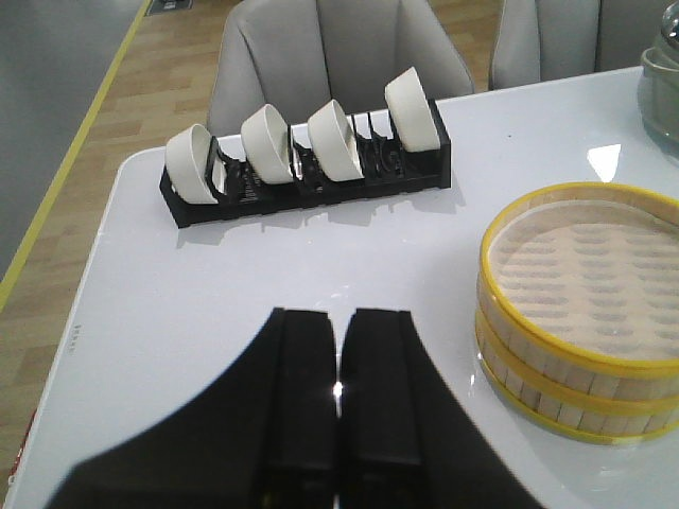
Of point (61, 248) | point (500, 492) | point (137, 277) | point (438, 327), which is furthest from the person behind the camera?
point (61, 248)

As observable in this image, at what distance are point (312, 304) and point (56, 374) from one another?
30.7 cm

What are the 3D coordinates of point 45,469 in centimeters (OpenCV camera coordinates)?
(-29.9, 24.1, 53.0)

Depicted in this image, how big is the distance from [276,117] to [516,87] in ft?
1.416

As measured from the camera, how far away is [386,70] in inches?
39.34

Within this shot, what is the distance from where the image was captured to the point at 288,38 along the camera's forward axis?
0.989 meters

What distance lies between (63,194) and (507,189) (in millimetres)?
2072

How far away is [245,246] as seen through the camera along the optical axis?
0.722m

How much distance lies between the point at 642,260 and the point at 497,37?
0.613 meters

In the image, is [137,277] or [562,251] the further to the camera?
[137,277]

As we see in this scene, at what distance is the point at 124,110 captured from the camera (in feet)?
8.792

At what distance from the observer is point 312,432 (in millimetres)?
78

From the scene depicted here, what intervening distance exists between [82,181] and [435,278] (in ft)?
6.821

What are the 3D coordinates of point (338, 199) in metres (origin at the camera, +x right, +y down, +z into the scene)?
(-0.002, -0.045, 0.756)

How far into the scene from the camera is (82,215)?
211.5 centimetres

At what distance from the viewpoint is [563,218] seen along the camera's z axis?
1.765 ft

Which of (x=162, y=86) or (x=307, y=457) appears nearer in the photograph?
(x=307, y=457)

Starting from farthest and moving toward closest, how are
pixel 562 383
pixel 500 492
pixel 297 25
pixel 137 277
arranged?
pixel 297 25, pixel 137 277, pixel 562 383, pixel 500 492

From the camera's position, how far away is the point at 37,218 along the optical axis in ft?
6.902

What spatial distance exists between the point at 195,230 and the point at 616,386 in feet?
1.851

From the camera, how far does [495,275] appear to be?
0.501 metres

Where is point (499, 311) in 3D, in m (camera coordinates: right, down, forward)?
(0.137, 0.069, 0.452)

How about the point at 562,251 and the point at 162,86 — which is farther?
the point at 162,86
